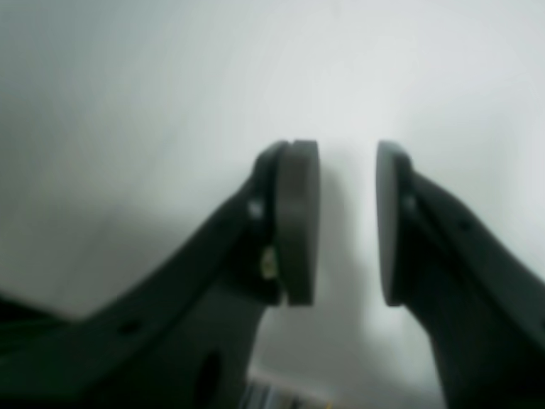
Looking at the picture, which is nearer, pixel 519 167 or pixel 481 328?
pixel 481 328

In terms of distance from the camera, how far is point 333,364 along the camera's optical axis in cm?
14.7

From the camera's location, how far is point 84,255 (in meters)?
0.182

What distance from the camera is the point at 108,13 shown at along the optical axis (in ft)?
0.670

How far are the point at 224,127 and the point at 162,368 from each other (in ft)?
0.429

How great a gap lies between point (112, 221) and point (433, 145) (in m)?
0.140

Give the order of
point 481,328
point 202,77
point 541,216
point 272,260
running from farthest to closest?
point 202,77 > point 541,216 > point 272,260 > point 481,328

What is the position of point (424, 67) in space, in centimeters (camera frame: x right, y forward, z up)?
(6.5, 15.8, 6.0)

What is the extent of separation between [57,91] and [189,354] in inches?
7.07

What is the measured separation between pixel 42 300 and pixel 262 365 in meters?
0.098

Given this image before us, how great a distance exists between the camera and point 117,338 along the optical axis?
0.193ft

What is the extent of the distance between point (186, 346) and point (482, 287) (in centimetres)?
4.8

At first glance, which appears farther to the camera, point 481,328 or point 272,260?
point 272,260

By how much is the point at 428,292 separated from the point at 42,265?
0.167 m

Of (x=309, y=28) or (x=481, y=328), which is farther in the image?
(x=309, y=28)

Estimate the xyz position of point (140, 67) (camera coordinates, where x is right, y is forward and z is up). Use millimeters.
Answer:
(-60, 194, 64)

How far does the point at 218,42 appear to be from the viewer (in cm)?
18.5

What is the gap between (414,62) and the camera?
0.159 meters

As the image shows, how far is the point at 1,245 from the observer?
0.638ft

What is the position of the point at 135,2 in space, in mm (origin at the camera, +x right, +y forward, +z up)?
(-65, 202, 99)

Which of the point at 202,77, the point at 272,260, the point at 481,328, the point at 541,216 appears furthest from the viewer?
the point at 202,77

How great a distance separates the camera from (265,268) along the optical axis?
95 millimetres

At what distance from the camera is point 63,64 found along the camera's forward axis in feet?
0.672
